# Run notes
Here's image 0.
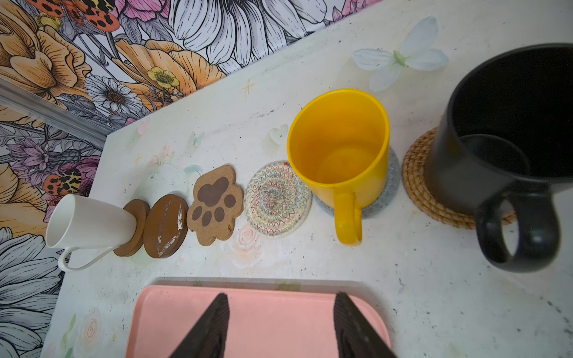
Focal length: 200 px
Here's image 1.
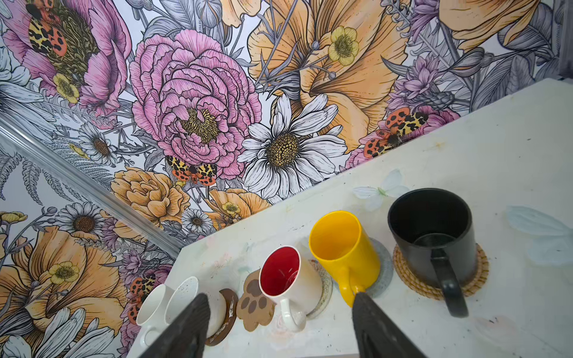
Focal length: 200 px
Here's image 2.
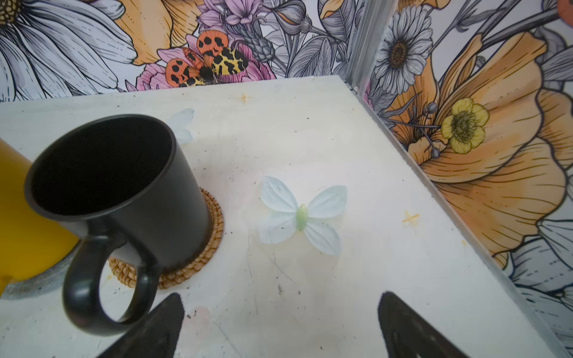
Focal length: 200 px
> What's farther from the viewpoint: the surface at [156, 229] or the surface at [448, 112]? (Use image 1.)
The surface at [156, 229].
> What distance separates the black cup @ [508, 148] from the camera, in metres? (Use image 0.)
0.18 metres.
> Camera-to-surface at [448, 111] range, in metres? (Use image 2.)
0.28 metres.
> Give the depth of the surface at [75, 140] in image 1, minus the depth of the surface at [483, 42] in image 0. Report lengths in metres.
0.37 metres.
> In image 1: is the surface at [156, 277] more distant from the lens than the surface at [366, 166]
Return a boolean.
True
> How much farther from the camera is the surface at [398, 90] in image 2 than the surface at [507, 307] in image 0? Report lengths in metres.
0.20 metres.
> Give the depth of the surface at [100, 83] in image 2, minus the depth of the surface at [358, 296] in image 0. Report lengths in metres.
0.15 metres.
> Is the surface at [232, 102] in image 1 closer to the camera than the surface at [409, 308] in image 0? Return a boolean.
False
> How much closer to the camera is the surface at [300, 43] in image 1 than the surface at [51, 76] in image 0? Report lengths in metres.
0.06 metres.
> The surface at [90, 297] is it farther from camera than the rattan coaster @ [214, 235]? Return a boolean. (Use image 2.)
False
